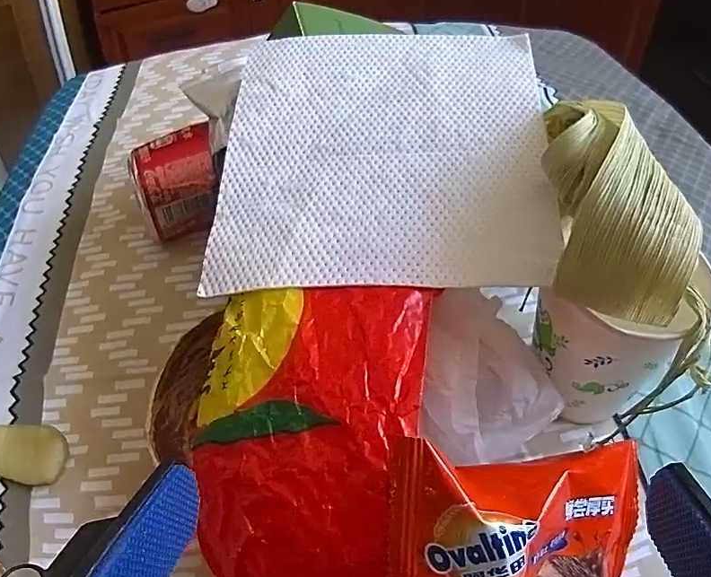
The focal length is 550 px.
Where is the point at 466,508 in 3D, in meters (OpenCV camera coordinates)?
(0.028, 0.058, 0.135)

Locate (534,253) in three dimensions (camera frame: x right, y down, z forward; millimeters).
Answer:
(62, -13, 184)

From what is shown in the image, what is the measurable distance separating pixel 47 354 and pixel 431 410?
21.1cm

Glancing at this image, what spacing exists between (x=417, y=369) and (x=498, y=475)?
0.133 ft

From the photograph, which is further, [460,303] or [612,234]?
[460,303]

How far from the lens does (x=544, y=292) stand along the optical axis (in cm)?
20.2

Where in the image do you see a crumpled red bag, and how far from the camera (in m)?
(307, 441), 0.161 m

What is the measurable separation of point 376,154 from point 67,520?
205mm

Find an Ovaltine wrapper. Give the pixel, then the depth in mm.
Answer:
(513,568), 130 mm

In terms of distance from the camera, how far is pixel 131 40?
4.181ft

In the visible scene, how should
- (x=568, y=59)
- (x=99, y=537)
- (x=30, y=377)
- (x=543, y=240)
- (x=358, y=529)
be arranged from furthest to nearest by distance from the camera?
(x=568, y=59), (x=30, y=377), (x=543, y=240), (x=358, y=529), (x=99, y=537)

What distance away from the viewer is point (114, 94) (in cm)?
45.6

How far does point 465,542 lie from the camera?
0.440 feet

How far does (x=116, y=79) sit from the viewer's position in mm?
475

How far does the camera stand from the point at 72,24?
1124 mm

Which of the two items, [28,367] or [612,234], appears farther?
[28,367]

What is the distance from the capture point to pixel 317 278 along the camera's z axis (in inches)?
7.47

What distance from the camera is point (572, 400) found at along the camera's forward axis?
217 millimetres

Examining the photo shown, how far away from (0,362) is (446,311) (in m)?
0.244
